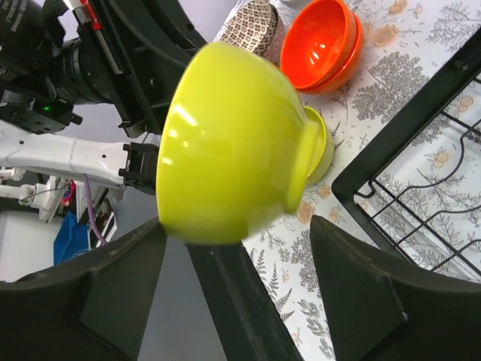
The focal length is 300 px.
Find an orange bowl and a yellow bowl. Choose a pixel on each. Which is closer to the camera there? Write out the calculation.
Orange bowl: pixel (319, 40), depth ≈ 39.4 cm
Yellow bowl: pixel (239, 142), depth ≈ 11.6 cm
Depths: 11.6 < 39.4
Closer: yellow bowl
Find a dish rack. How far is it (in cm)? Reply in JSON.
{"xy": [409, 188], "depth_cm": 30.9}
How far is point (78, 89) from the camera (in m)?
0.25
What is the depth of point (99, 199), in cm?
100.8
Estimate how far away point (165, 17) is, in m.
0.20
